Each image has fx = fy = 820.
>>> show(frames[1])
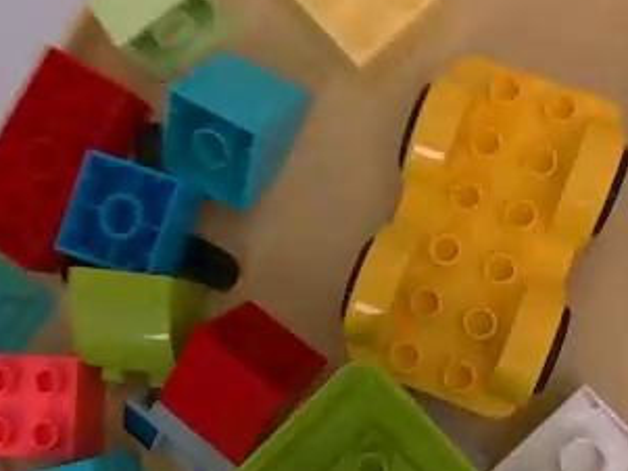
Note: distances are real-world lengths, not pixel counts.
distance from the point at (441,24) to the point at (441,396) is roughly 11.9 centimetres
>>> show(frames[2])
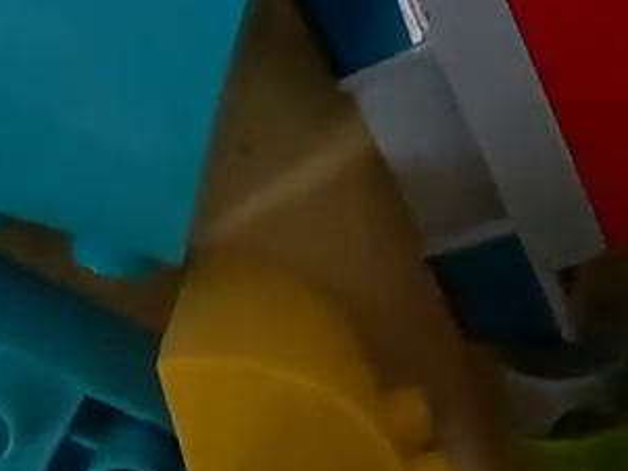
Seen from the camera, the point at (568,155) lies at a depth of 7.8 centimetres.
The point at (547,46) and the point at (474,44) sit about 0.7 centimetres from each other.
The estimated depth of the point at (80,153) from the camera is 7.2 centimetres.
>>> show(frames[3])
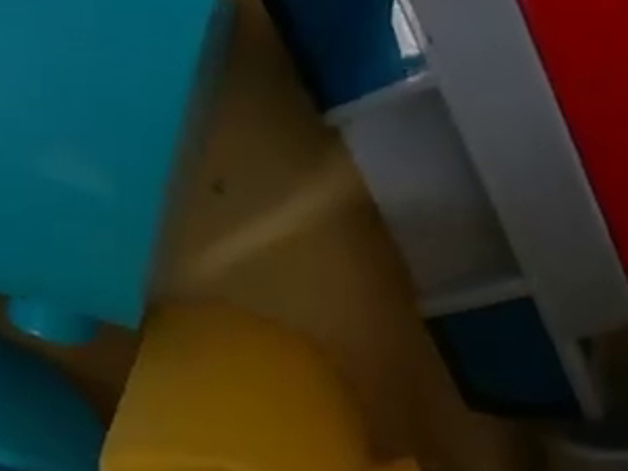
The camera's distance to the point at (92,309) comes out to 6.6 centimetres.
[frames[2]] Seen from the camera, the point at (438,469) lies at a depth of 7.9 centimetres.
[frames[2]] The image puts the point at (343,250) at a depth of 10.1 centimetres.
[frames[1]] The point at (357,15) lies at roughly 24.7 centimetres from the camera.
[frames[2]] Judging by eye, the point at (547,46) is 7.5 centimetres from the camera.
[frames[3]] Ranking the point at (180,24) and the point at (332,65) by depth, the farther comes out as the point at (332,65).
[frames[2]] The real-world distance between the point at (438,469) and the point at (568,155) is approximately 3.3 centimetres.
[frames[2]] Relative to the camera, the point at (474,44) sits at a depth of 7.8 centimetres.
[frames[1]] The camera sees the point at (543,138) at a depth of 22.9 centimetres.
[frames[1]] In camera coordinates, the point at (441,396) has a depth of 22.4 centimetres.
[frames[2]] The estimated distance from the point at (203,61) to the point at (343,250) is 4.0 centimetres.
